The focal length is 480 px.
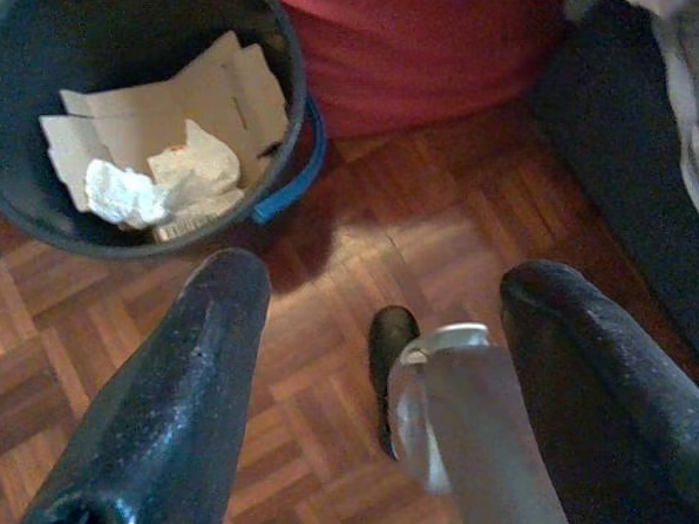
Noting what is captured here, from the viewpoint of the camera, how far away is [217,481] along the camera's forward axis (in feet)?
0.22

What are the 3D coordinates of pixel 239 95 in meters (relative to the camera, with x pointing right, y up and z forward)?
(-0.122, 0.184, 0.515)

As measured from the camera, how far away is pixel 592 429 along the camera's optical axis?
0.07 meters

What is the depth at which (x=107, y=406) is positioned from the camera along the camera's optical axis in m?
0.06

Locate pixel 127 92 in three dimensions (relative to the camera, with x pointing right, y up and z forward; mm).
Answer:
(-259, 197, 540)

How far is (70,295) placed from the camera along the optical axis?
672 millimetres

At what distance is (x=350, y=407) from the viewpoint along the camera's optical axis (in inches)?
25.29

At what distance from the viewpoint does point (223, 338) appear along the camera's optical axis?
6.9 cm

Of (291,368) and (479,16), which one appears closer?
(479,16)

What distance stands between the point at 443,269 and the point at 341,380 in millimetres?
209

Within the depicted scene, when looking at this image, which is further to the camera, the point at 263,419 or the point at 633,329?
the point at 263,419

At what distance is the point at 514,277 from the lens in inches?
3.82

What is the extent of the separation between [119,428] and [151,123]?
565mm

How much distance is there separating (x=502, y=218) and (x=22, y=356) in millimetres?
704

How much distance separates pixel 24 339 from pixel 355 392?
47.3cm

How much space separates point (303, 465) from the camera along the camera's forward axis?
637 mm

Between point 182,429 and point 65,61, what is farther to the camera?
point 65,61
